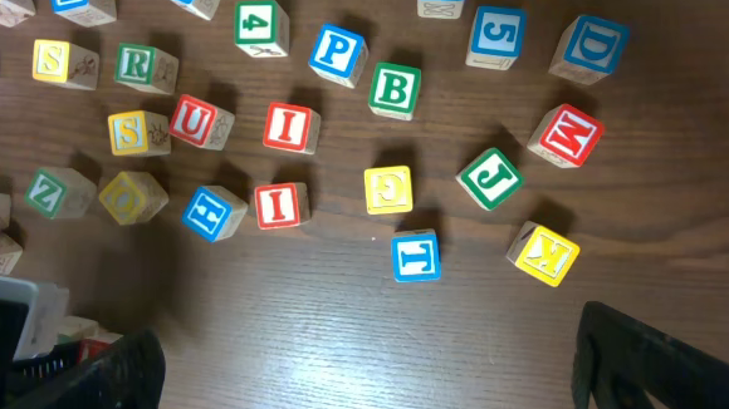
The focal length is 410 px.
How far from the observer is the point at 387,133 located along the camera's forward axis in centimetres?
29.8

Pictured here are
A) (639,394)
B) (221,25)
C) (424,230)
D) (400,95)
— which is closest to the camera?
(639,394)

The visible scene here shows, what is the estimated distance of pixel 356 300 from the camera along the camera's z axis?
30.9 cm

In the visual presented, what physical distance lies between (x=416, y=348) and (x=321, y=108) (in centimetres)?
19.2

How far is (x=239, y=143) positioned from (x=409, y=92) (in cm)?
13.8

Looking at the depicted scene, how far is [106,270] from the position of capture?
0.34m

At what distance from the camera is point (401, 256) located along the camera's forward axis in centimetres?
27.2

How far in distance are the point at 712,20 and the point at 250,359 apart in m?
0.40

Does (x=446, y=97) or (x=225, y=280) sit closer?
(x=446, y=97)

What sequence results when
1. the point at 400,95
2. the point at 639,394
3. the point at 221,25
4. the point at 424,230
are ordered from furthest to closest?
the point at 221,25 → the point at 424,230 → the point at 400,95 → the point at 639,394

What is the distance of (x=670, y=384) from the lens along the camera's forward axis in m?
0.07

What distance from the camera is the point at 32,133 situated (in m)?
0.34

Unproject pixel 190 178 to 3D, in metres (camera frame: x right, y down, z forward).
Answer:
(-0.139, -0.021, 0.321)

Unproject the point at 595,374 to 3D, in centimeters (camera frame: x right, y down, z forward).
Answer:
(5.0, 3.7, 8.9)

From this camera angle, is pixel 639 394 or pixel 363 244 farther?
pixel 363 244

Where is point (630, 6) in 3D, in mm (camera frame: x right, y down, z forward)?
(178, -133, 272)

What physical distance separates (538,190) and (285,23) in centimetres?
21.7

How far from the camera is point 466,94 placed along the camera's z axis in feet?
0.95

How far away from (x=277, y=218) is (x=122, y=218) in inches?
4.76

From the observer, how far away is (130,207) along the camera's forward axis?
0.976ft

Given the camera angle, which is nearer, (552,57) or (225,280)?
(552,57)

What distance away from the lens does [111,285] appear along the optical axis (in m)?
0.34

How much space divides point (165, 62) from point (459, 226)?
0.25 metres
